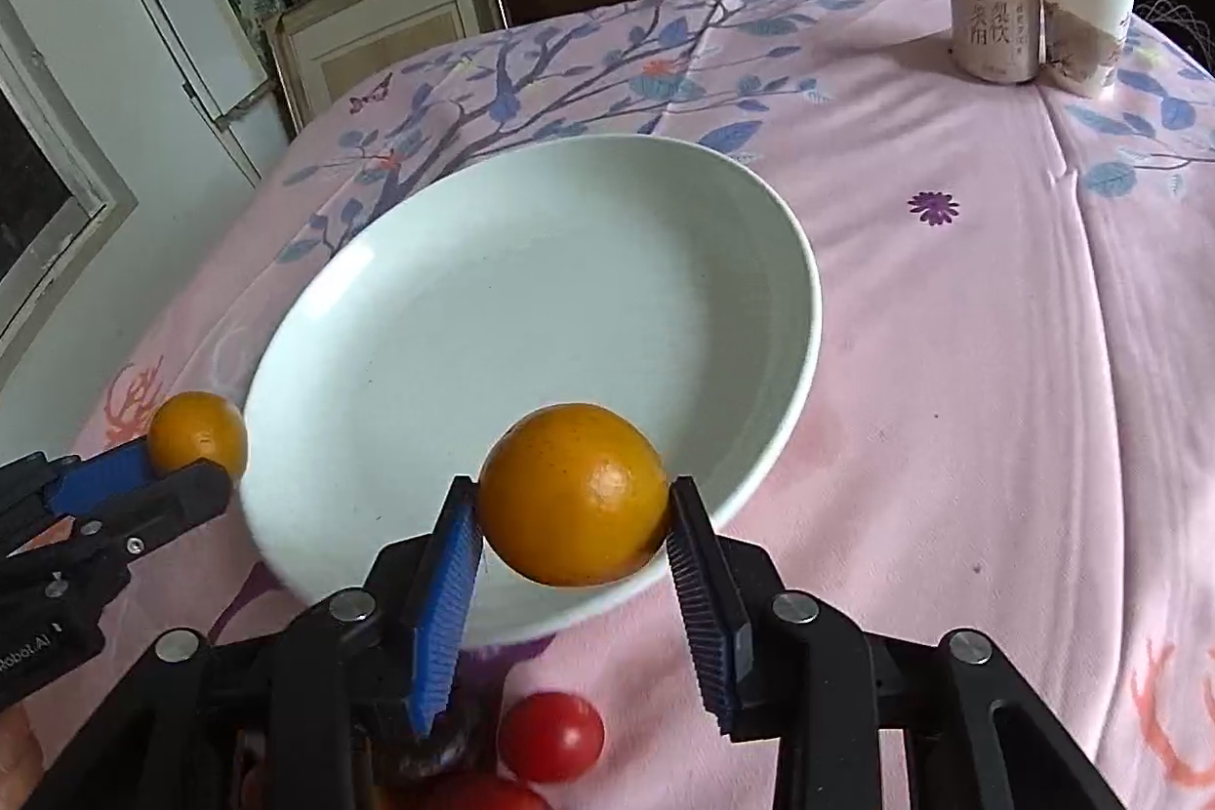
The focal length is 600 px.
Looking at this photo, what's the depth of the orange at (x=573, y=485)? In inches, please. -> Its depth is about 4.3 in.
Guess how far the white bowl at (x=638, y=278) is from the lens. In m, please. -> Depth: 0.267 m.
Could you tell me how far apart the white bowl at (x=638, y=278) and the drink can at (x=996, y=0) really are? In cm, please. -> Estimated: 29.1 cm.
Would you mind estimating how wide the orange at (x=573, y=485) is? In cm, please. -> It's about 3.8 cm across.
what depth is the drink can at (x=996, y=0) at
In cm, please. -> The drink can at (x=996, y=0) sits about 25.4 cm away.
